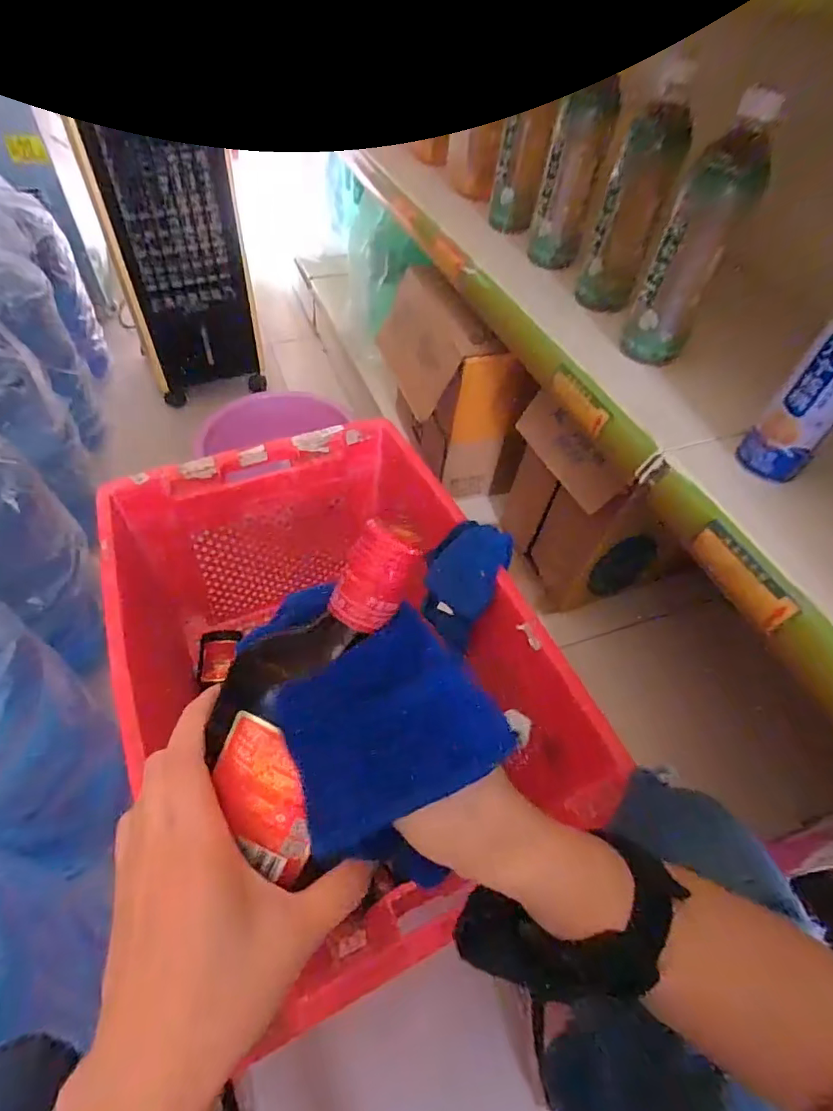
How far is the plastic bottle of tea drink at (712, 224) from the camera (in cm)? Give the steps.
Endpoints: (775, 89), (632, 360)
Physical span ~ 28.2 cm
Span in pixels = sqrt((775 - 632)**2 + (360 - 89)**2) = 306 px
Focal length ~ 530 px
Distance = focal length * physical span / span in pixels = 530 * 28.2 / 306 = 48.8 cm
